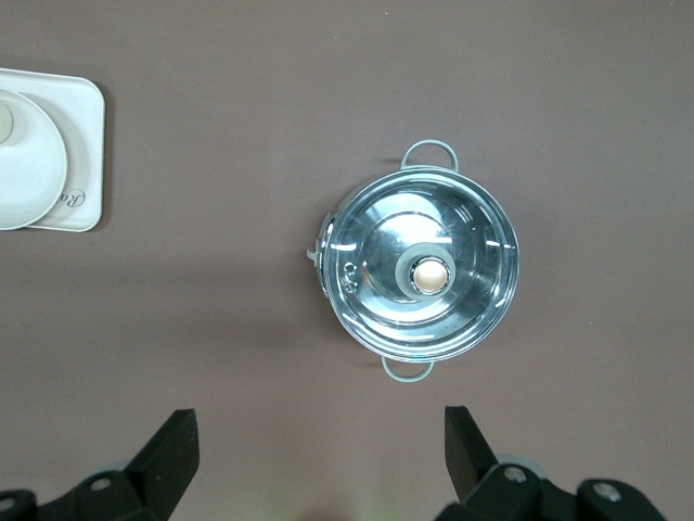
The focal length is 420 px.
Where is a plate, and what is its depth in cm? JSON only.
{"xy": [27, 167], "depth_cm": 61.1}
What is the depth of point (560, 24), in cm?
60.4
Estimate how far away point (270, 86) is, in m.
0.61
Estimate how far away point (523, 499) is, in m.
0.09
